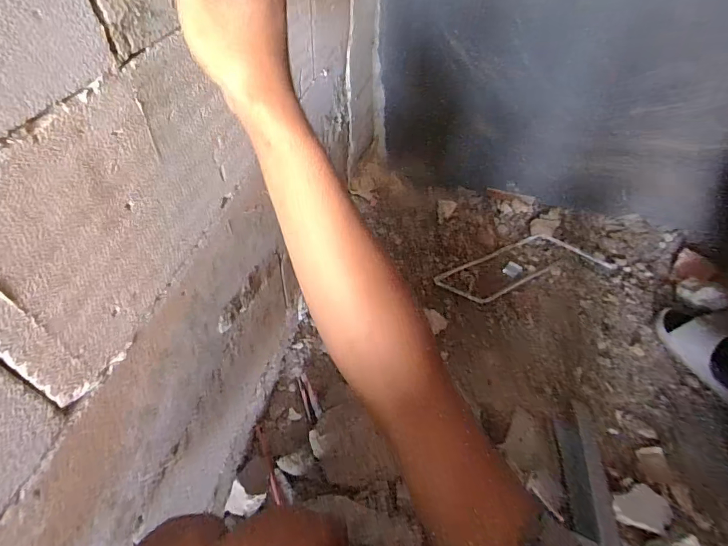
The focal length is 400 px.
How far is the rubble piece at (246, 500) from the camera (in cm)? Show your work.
Endpoints: (236, 479), (224, 514)
True span ≈ 6.3 cm
Span in the image = √((236 - 224)² + (514 - 479)²) = 37 px
Depth = focal length · true span / span in the image = 400 · 6.3 / 37 = 68.1 cm
